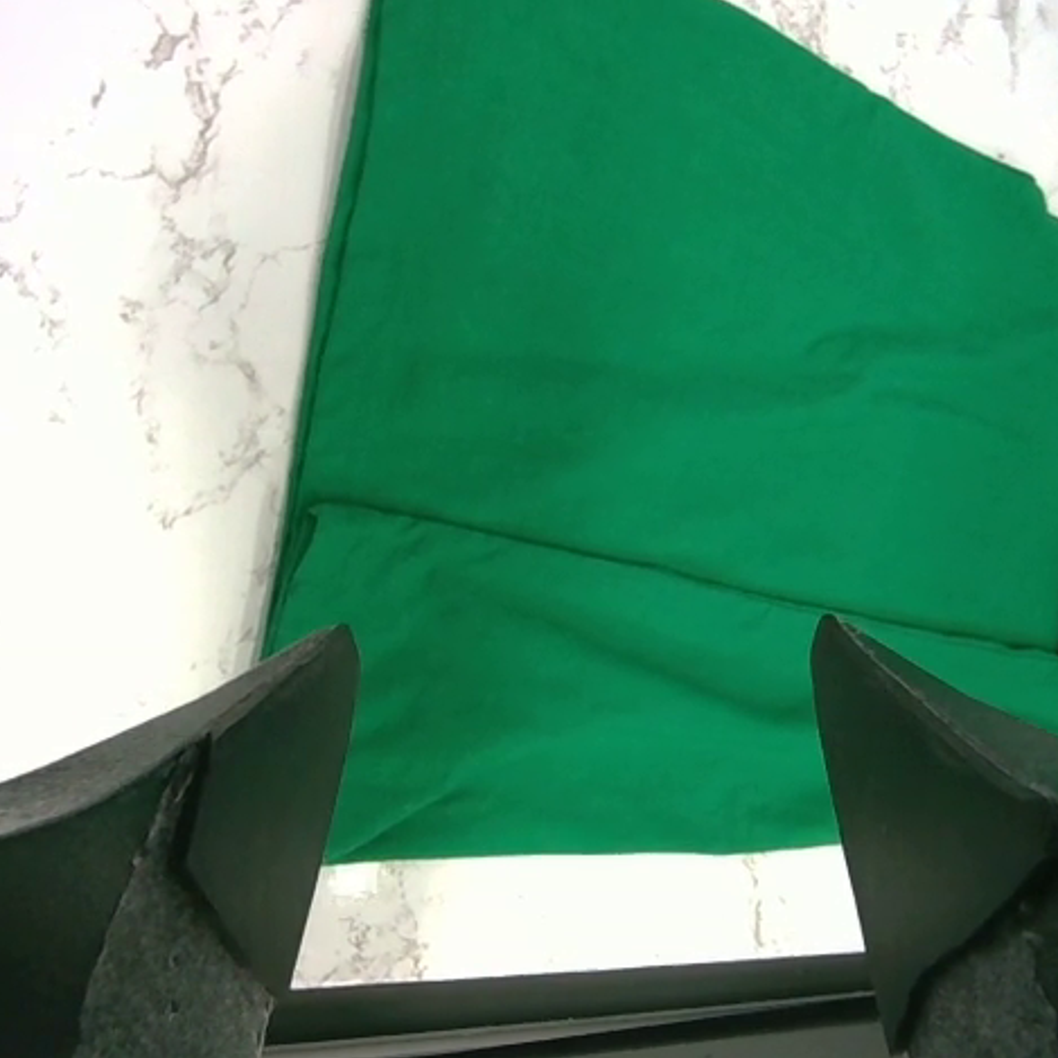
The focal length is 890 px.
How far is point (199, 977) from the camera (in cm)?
8.9
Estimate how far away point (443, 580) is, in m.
0.287
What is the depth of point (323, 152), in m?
0.255
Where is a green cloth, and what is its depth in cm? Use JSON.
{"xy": [704, 359], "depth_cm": 32.5}
